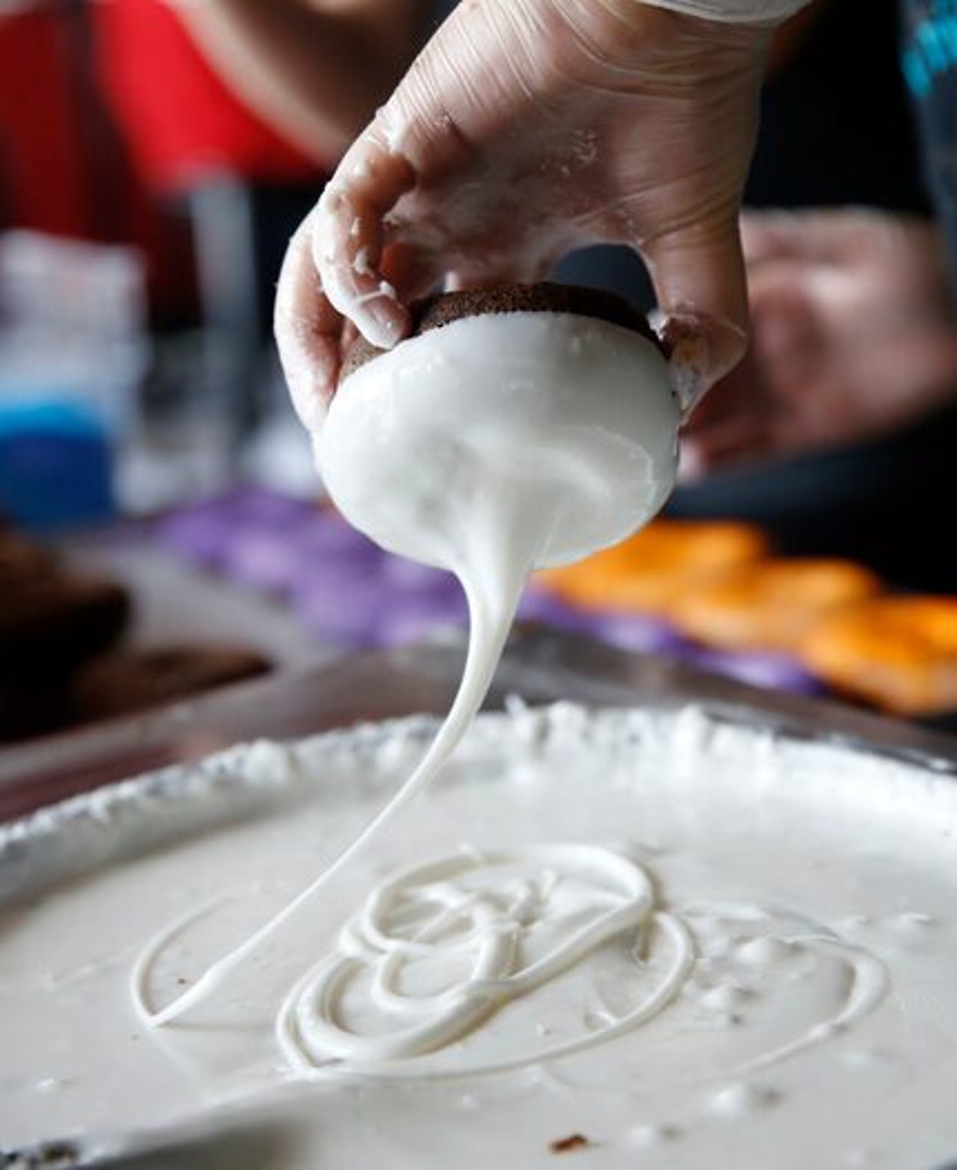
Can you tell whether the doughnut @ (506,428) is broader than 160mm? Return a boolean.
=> false
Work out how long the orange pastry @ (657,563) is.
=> approx. 87mm
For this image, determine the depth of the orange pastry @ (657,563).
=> approx. 897mm
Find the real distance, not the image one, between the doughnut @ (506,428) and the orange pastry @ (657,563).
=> approx. 422mm
